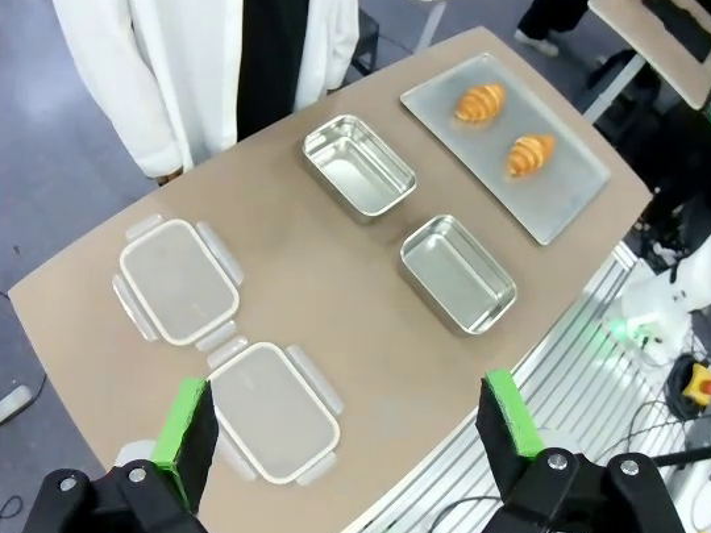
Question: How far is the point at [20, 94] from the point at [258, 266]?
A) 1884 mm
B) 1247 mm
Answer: A

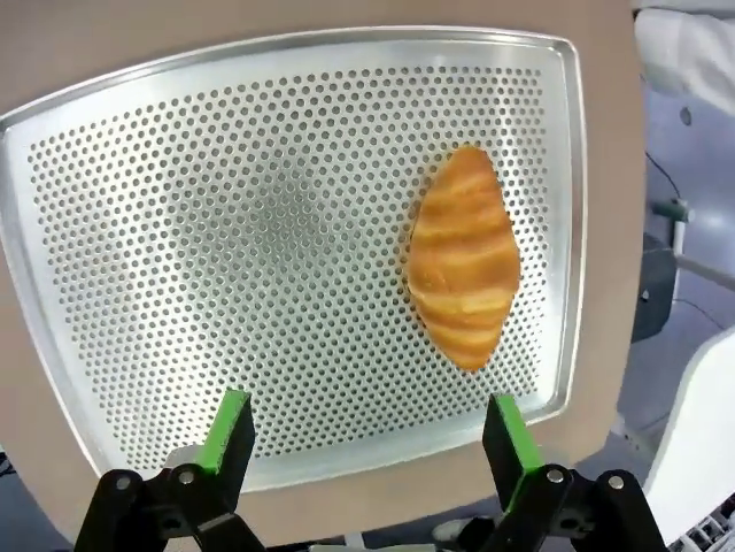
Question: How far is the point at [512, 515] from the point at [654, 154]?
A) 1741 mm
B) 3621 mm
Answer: A

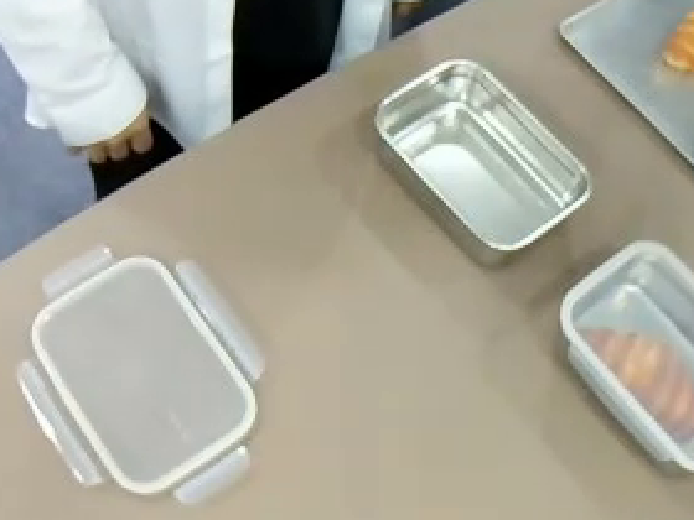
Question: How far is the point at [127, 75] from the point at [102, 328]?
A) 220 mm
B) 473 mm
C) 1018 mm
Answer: A

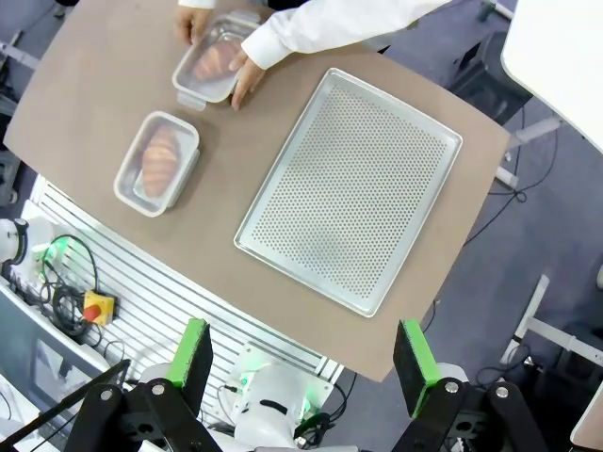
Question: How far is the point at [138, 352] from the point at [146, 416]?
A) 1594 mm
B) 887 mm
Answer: B

